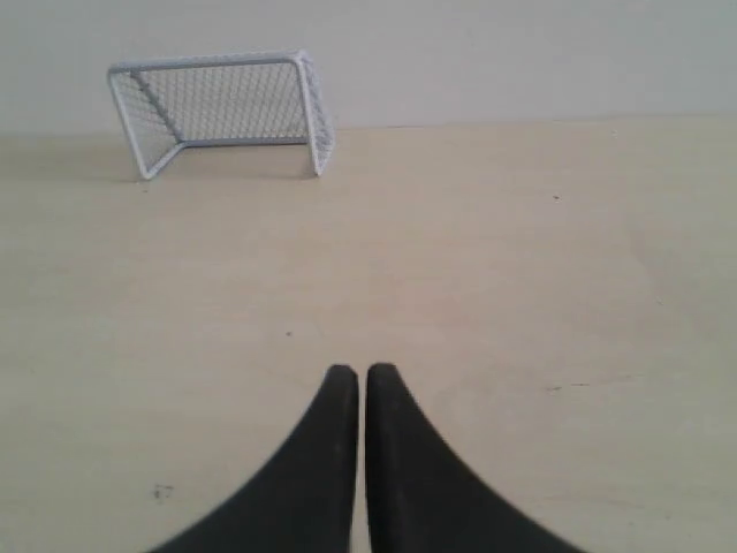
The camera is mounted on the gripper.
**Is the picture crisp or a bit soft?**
A bit soft

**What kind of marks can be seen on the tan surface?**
Small dark specks and scuffs

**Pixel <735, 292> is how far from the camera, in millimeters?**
388

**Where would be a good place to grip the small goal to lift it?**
By the top bar of its frame

